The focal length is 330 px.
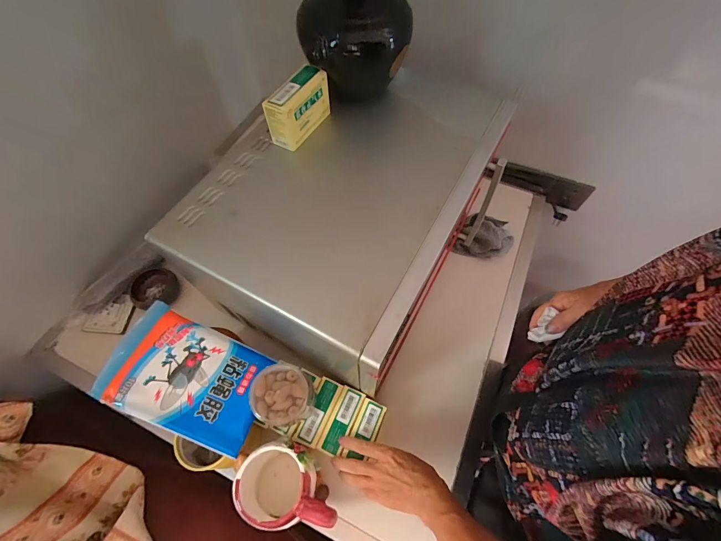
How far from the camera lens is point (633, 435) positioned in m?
0.20

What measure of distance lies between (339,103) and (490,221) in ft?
1.36

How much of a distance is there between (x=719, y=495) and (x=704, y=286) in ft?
0.40

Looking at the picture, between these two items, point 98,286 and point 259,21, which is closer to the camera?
point 98,286

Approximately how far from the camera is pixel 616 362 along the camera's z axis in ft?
0.74

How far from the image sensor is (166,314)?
50.8 centimetres

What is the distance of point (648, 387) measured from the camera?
206mm

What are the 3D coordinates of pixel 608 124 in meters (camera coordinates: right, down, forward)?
(0.665, -0.389, 0.895)

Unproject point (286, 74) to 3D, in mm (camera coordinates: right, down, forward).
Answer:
(-219, -575, 982)

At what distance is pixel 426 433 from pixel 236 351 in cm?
35.9

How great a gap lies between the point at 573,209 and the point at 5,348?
139.3cm

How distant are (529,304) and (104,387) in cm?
105.1

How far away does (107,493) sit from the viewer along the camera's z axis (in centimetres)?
54.6

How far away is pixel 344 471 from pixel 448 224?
1.239 ft

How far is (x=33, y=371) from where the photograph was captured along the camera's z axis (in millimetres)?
778

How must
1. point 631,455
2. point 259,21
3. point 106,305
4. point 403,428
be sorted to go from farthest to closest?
point 259,21 → point 106,305 → point 403,428 → point 631,455

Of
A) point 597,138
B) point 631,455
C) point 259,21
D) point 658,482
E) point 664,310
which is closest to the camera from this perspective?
point 658,482

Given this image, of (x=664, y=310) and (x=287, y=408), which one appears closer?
(x=664, y=310)

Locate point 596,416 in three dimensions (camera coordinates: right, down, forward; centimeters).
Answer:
(16.0, 9.9, 22.7)

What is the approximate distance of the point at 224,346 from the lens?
51.3 cm

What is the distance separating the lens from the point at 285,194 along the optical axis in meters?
0.51

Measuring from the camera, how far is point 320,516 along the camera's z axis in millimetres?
453
